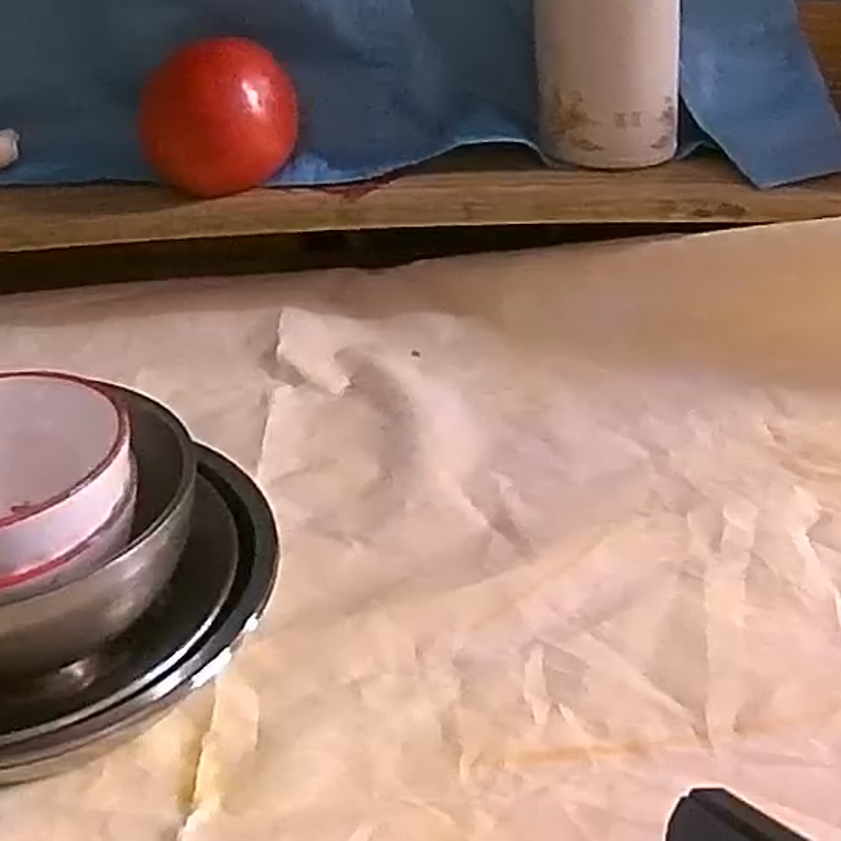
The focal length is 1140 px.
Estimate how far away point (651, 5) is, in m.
0.432
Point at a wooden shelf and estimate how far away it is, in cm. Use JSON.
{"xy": [364, 215], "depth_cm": 46.8}
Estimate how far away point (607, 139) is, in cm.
46.6
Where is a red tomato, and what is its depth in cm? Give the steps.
Pixel: (218, 114)
Opposite edges: (140, 127), (297, 107)
Size in pixels = √((297 - 140)² + (127 - 107)²) = 158 px
True size ≈ 6.8 cm
Distance from the camera = focal length · true size / size in pixels = 1140 · 6.8 / 158 = 49.1 cm
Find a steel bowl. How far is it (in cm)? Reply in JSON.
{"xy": [133, 570], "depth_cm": 29.2}
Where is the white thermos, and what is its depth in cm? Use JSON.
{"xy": [607, 64], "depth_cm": 44.8}
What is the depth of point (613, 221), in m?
0.458
